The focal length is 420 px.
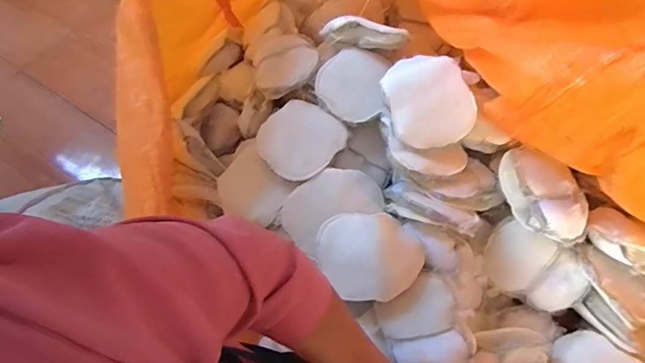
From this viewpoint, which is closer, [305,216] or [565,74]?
[565,74]

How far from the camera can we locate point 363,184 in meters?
0.748

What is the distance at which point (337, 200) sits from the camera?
0.736 meters

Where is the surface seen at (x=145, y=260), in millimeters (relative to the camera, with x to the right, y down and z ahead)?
(-97, 43, 229)

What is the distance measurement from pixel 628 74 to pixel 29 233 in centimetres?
46.4

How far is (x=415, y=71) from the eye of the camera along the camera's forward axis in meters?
0.755

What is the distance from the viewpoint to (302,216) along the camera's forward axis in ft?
2.446

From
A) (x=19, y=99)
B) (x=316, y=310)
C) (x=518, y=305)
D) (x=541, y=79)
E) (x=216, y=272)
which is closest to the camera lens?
(x=216, y=272)

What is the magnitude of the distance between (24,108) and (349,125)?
927 mm

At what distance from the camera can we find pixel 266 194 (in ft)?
2.525

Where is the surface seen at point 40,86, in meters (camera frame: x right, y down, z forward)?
(-0.793, -0.267, 1.185)

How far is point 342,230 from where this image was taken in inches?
28.08

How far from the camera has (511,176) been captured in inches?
28.70

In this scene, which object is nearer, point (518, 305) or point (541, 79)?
point (541, 79)

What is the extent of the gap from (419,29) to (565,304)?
0.674 meters

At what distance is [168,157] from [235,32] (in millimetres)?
461

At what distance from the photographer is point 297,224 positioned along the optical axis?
75.0 cm

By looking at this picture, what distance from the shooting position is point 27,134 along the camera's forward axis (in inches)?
45.61

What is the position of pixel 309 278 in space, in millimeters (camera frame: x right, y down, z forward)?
(-12, 92, 398)

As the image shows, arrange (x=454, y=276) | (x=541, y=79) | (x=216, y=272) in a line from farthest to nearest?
(x=454, y=276)
(x=541, y=79)
(x=216, y=272)

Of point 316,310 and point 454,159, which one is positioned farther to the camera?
point 454,159

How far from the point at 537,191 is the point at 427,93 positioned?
0.246m

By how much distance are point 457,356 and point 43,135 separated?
3.912 ft
